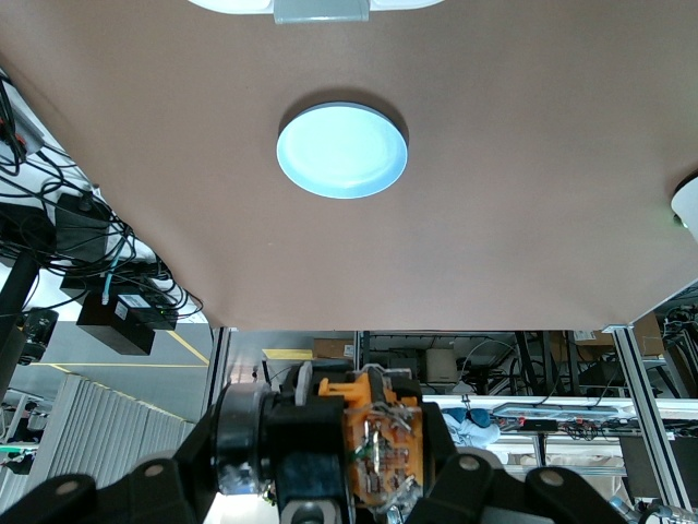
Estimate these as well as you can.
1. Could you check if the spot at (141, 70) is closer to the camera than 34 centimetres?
no
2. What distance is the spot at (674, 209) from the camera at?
68.6 centimetres
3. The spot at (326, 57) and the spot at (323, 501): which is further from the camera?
the spot at (326, 57)
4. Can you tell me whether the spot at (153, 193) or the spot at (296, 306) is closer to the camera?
the spot at (153, 193)
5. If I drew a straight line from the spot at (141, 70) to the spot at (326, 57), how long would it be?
22.4 centimetres
